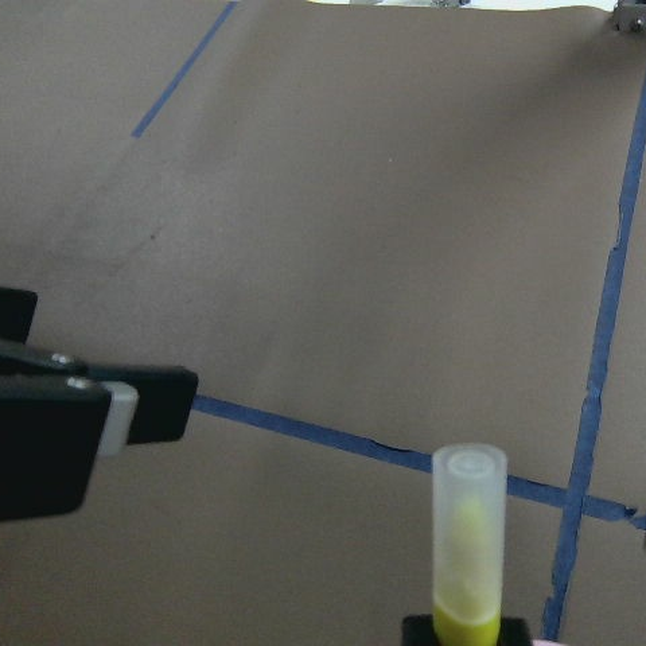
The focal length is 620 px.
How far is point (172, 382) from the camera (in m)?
0.18
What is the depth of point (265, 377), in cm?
37.6
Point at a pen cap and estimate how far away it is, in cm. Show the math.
Pixel: (470, 471)
Endpoints: (434, 536), (504, 536)
Span in pixels = 504 - 434 = 70 px
Physical span ~ 1.7 cm
Distance = focal length * physical span / span in pixels = 620 * 1.7 / 70 = 15.1 cm
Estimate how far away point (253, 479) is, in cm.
34.2
